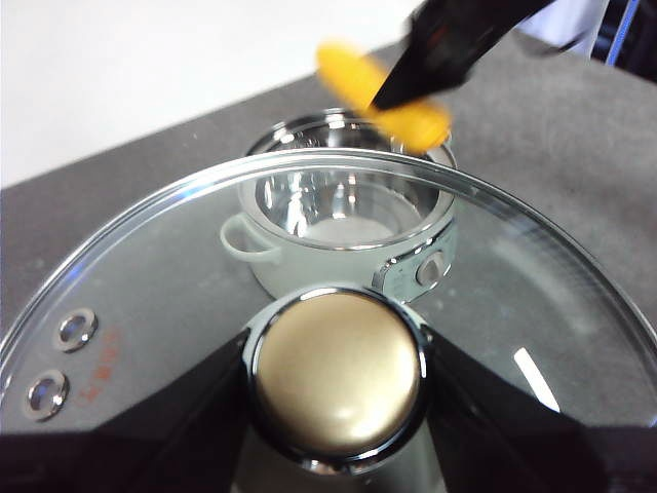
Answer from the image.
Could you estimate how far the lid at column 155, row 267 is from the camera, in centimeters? It's about 19.8 cm away.
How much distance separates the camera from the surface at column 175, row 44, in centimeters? The surface at column 175, row 44 sits about 74.3 cm away.
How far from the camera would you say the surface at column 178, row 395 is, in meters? Looks like 0.090 m.
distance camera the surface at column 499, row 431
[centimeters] Approximately 7.9 cm.
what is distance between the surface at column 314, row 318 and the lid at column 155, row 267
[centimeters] They're about 11.5 cm apart.
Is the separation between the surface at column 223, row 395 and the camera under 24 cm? Yes
